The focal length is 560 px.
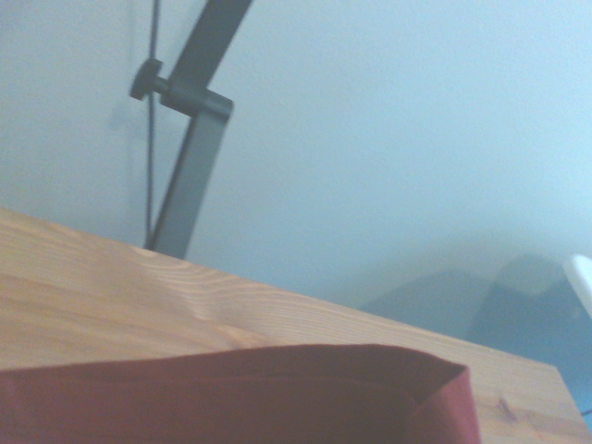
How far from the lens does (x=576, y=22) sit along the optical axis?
1.705 ft

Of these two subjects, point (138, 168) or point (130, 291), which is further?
point (138, 168)

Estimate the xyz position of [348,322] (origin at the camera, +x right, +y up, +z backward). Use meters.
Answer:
(0.041, -0.070, -0.414)

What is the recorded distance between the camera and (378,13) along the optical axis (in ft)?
1.651

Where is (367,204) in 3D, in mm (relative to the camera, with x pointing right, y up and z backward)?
(89, 28, -666)

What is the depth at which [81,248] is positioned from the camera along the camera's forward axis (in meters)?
0.317

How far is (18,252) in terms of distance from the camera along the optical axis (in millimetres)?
290

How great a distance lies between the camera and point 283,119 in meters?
0.571

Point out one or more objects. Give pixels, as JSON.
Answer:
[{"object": "shorts", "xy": [231, 393]}]

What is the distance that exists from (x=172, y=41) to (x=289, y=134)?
150 mm

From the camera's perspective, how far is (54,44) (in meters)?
0.498

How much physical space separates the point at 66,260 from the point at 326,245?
0.437 meters

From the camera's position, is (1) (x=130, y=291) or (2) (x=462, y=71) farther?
(2) (x=462, y=71)

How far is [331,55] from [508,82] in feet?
0.594

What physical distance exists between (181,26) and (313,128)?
16.6cm

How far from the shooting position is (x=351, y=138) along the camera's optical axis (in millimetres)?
595

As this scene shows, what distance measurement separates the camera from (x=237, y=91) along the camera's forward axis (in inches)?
21.38
